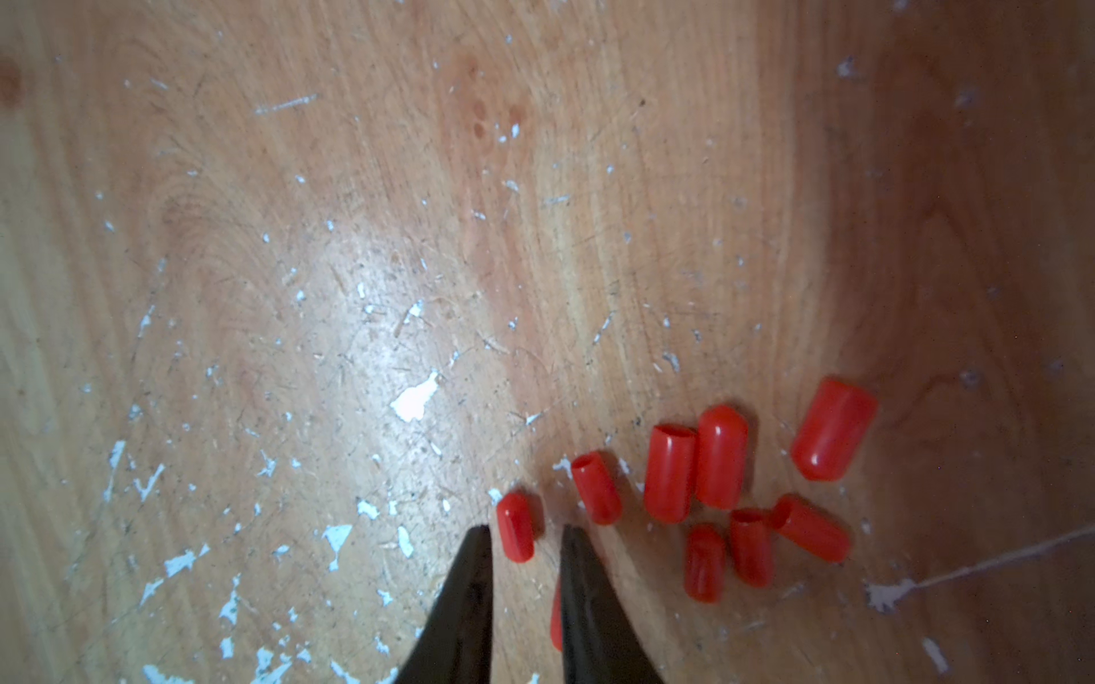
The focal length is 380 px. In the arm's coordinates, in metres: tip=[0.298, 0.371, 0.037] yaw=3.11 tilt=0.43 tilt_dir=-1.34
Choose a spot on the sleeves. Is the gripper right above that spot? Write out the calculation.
Sleeves: pixel (515, 536)
Where the gripper would land: (548, 512)
Gap right in the image ≈ -0.010 m
Gap up in the image ≈ -0.003 m
Image right, in the arm's axes = (cos(yaw), sin(yaw)) = (cos(3.11), sin(3.11)) = (-1.000, 0.032)
Image up, in the arm's axes = (-sin(yaw), cos(yaw)) = (-0.032, -1.000)
Move = gap right × image right + gap up × image up = -0.010 × (-1.000, 0.032) + (-0.003) × (-0.032, -1.000) = (0.010, 0.003) m
Target = tip + move = (0.298, 0.371) + (0.010, 0.003) = (0.308, 0.374) m
Distance to move = √(0.010² + 0.003²) = 0.010 m
Lined up (within 0.02 m)? 0.010 < 0.02, so yes
